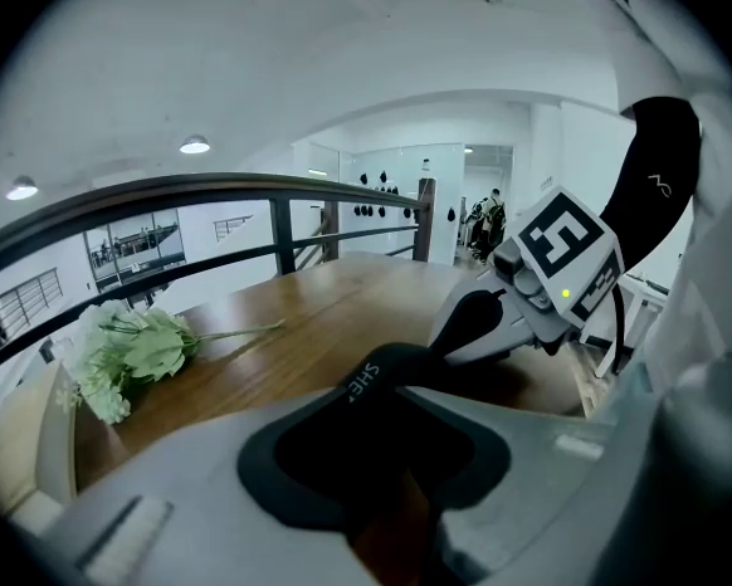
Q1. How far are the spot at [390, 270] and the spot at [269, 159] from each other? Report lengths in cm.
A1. Roughly 383 cm in a straight line.

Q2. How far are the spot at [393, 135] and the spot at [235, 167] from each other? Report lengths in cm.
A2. Roughly 332 cm in a straight line.

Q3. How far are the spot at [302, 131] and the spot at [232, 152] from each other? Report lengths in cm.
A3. Roughly 194 cm in a straight line.

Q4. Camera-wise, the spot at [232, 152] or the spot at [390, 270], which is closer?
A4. The spot at [390, 270], by the look of it.

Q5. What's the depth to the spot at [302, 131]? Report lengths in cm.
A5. The depth is 224 cm.

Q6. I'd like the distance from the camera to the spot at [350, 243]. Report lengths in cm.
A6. It's about 432 cm away.

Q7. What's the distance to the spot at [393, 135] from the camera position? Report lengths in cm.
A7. Depth: 308 cm.

